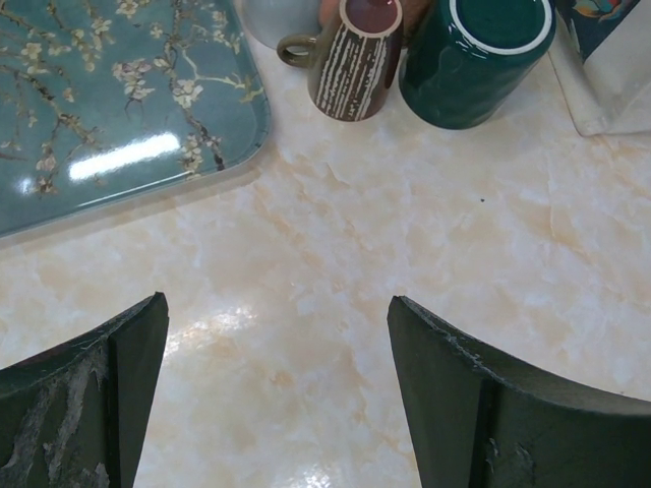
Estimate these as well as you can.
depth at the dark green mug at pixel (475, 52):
29.4 cm
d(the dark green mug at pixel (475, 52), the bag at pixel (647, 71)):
13.6 cm
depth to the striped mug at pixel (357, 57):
29.5 cm
